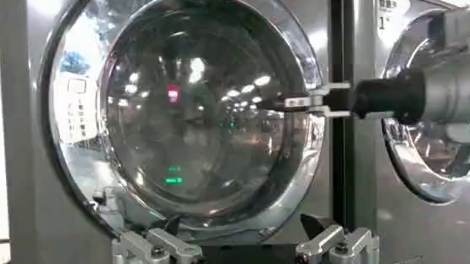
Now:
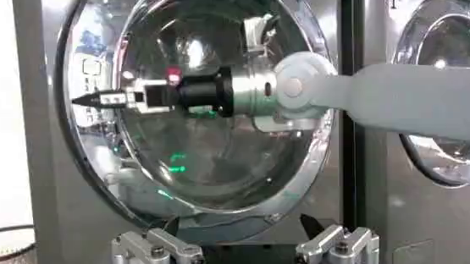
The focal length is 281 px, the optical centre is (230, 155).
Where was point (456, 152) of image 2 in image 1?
[442, 170]
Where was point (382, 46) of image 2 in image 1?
[371, 64]
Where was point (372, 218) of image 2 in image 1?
hidden
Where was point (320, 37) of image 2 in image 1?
[311, 56]
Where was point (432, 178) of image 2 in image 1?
[418, 194]
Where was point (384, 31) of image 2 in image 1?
[374, 50]
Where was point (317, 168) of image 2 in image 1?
[308, 181]
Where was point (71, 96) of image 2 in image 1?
[56, 105]
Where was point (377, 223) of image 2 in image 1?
hidden
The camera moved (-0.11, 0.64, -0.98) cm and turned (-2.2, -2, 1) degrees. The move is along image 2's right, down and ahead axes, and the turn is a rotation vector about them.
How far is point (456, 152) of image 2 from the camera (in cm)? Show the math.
Same point in image 1: (442, 170)
Lens distortion: small
Corrected for the turn = (442, 170) rotated by (2.2, 2, -1) degrees = (458, 156)
Shift in y = 156 - 152 = 4 px, too small to triangulate
Depth by eye ≈ 84.5 cm
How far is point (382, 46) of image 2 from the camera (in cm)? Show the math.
Same point in image 1: (371, 64)
Lens distortion: small
Corrected for the turn = (371, 64) rotated by (2.2, 2, -1) degrees = (384, 47)
Shift in x = 384 - 382 = 2 px, too small to triangulate
Depth by eye ≈ 72.8 cm
